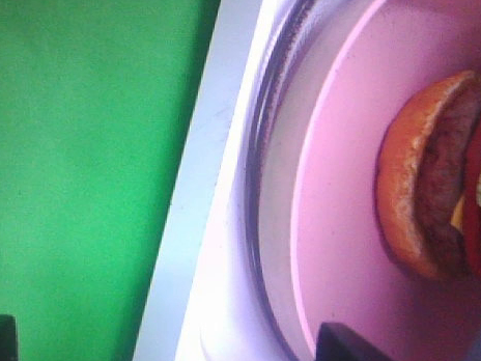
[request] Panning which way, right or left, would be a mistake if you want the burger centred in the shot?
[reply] left
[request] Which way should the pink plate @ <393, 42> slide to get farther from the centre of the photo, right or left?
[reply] right
